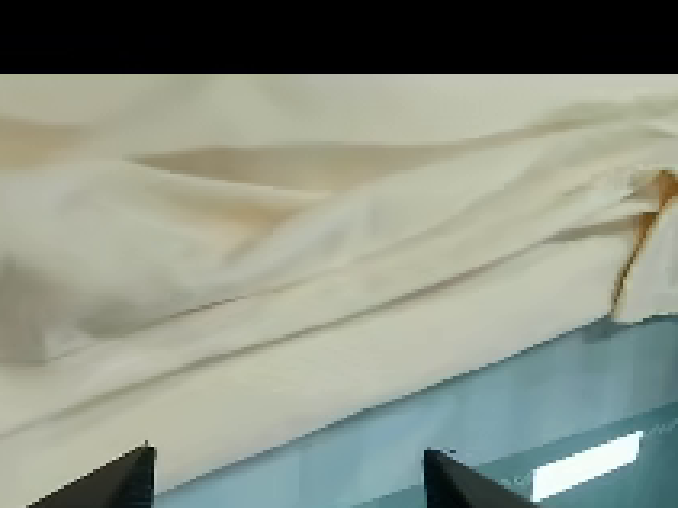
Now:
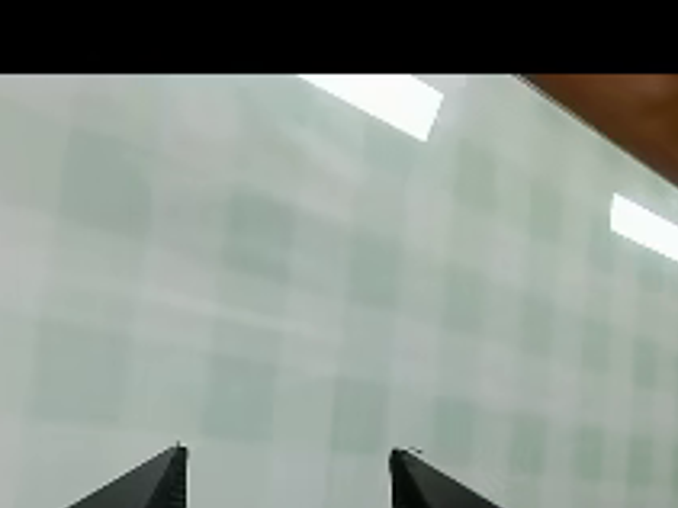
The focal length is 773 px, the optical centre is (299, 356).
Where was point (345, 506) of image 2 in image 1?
[340, 309]
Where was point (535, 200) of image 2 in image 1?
out of view
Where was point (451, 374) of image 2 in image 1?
[465, 132]
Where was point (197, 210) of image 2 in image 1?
out of view
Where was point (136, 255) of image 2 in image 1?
out of view
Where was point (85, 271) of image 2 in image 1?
out of view
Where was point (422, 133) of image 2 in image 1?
out of view
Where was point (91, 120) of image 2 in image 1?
out of view
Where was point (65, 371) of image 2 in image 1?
out of view
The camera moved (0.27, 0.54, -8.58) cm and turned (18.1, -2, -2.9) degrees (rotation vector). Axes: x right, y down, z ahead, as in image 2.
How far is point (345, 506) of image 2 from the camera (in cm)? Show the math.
In image 1: (340, 309)
Lens distortion: small
Corrected for the turn = (340, 309) rotated by (-18.1, 2, 2.9) degrees = (365, 561)
Disparity in y = 561 − 506 = 55 px
Pixels from centre = 561 − 356 = 205 px
Depth = (focal length × move down − pixels from centre × move ahead) / disparity = (773 × 0.54 − 205 × (-8.58)) / 55 = (417.42 − (-1758.9)) / 55 = 2176.32 / 55 = 39.6 cm
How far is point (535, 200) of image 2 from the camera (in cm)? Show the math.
In image 1: out of view, so can't triangulate
Depth ≈ 52.1 cm
